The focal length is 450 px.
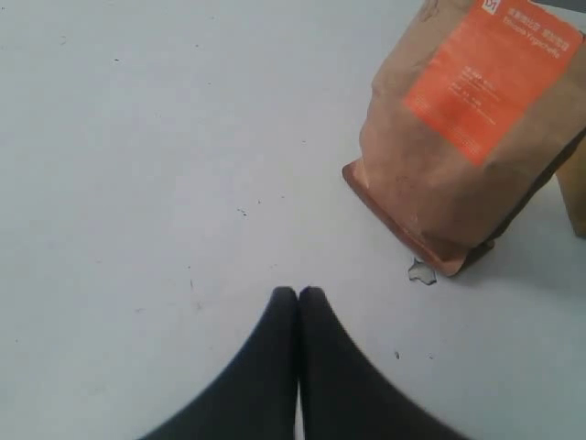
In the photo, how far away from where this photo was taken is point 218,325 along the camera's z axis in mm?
283

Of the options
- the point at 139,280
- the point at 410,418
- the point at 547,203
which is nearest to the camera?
the point at 410,418

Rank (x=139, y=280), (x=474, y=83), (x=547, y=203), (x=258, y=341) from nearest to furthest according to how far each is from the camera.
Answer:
(x=258, y=341), (x=474, y=83), (x=139, y=280), (x=547, y=203)

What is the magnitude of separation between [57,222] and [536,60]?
312 millimetres

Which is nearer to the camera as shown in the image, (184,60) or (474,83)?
(474,83)

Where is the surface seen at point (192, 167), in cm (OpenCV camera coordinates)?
(-8.0, -2.6, 36.3)

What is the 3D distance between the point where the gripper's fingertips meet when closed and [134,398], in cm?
17.5

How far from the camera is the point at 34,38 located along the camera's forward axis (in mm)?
436

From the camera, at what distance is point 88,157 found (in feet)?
1.159

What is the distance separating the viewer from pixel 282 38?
1.657 feet

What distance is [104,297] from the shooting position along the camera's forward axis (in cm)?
28.3

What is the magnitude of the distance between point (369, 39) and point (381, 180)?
0.263 meters

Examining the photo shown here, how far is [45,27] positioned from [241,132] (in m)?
0.234

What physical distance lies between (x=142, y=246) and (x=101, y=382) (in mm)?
91

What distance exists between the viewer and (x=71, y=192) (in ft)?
1.082

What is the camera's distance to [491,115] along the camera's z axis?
257 millimetres

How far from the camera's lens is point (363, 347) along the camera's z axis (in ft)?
0.944

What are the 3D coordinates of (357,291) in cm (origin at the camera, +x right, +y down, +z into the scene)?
(4.5, 6.4, 31.3)

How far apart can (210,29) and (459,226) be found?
344mm

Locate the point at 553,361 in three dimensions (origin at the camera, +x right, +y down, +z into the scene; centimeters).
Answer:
(17.4, 10.8, 30.3)

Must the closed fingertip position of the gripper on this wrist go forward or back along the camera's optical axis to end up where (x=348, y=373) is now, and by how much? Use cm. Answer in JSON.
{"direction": "back", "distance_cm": 4.3}

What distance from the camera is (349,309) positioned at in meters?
0.303

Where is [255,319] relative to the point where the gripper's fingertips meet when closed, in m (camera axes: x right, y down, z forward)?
(-0.025, 0.045, 0.169)

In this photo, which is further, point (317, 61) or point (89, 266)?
point (317, 61)

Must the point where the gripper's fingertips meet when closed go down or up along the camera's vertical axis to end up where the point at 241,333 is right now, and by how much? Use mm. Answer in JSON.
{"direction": "down", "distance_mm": 51}

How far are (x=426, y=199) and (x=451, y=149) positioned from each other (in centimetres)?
4.0

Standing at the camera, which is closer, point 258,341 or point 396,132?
point 258,341
